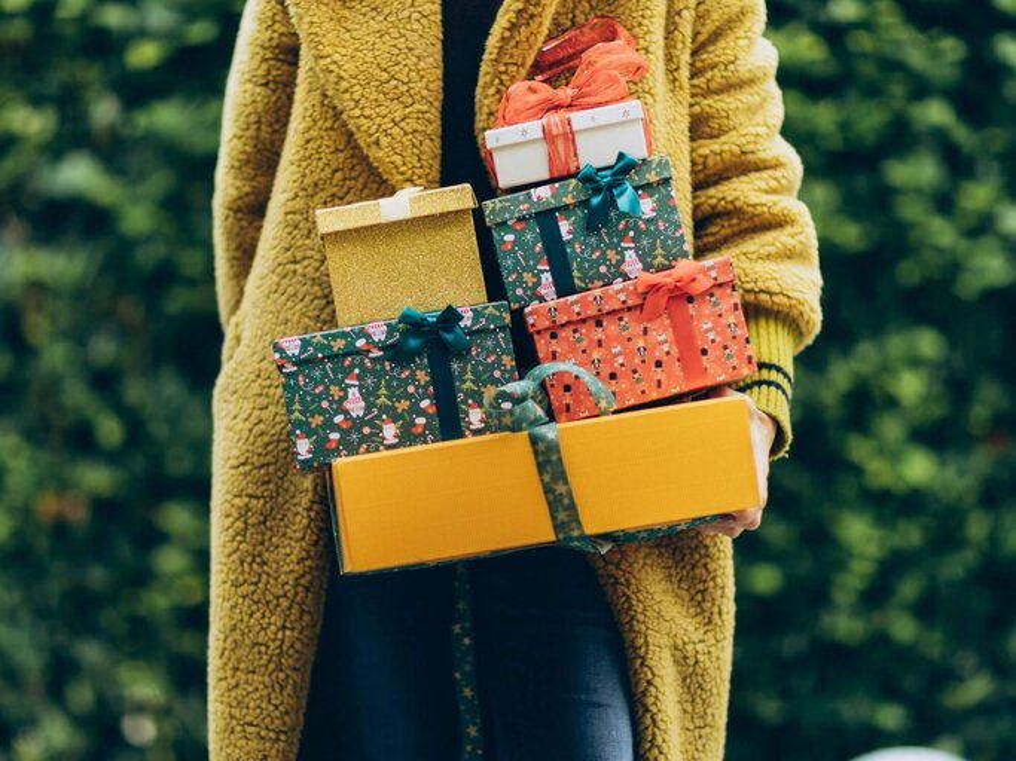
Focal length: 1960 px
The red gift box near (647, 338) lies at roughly 167 centimeters from the camera.
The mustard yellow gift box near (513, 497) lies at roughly 165 centimeters from the camera.
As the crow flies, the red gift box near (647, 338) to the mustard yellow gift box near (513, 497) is 18 centimeters.
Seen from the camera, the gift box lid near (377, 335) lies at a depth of 166 centimeters.
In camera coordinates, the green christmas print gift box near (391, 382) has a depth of 166 centimeters.
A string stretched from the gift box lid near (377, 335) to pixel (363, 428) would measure 8 centimeters.
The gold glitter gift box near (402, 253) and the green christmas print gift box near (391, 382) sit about 11 centimeters from each other.
